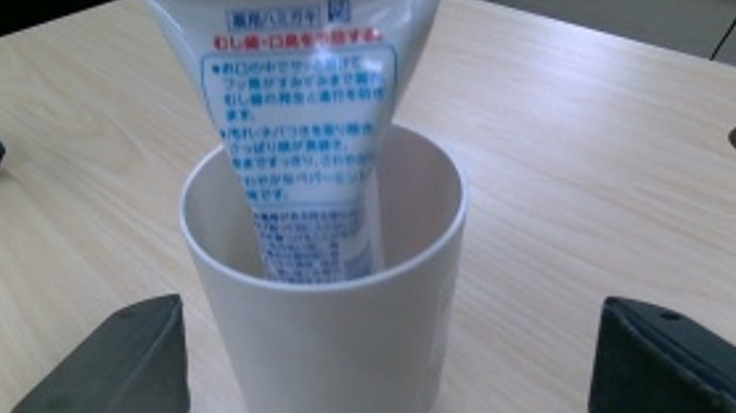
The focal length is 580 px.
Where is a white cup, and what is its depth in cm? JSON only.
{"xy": [332, 345], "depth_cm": 14.0}
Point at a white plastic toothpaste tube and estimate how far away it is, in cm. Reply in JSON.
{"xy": [297, 48], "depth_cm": 11.9}
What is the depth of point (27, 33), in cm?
52.0
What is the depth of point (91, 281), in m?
0.278
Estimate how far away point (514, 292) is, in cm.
25.5
